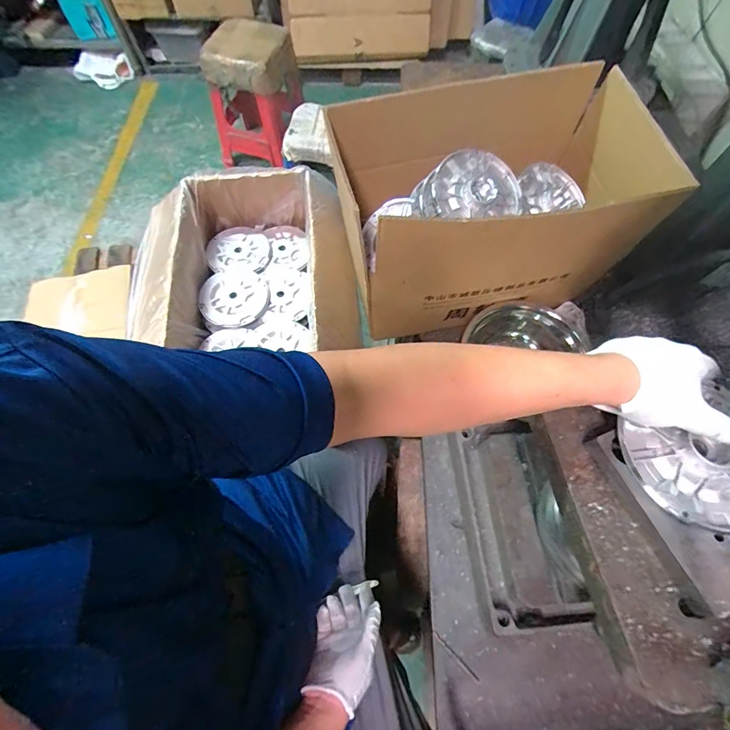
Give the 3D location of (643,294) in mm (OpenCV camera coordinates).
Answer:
(521, -132, 732)

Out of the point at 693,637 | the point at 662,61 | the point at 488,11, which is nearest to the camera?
the point at 693,637

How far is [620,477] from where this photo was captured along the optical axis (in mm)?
346

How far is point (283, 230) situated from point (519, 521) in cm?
74.8

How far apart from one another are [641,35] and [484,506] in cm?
82.1

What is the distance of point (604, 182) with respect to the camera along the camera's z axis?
64.7cm

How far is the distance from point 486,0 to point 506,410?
2385 mm

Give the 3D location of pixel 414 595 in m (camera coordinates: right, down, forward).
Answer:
(0.128, 0.598, 1.019)

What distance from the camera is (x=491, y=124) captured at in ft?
2.234

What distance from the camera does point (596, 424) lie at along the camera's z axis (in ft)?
1.256

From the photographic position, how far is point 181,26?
2034mm

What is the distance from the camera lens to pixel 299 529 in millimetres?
554

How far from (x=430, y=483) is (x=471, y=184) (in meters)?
0.468

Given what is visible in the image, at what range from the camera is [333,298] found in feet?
3.016

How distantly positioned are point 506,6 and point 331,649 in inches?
96.00

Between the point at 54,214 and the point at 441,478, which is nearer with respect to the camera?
the point at 441,478

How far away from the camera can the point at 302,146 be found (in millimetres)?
1503

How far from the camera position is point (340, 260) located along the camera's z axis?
835mm

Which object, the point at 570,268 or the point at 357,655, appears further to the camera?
the point at 570,268

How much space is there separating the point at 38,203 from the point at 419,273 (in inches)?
79.40

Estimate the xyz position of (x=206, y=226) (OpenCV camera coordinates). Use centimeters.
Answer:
(-33.6, -29.4, 83.2)

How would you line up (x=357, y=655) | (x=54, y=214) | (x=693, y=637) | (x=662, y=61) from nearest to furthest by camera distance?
(x=693, y=637), (x=357, y=655), (x=662, y=61), (x=54, y=214)

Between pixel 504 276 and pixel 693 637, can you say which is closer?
pixel 693 637
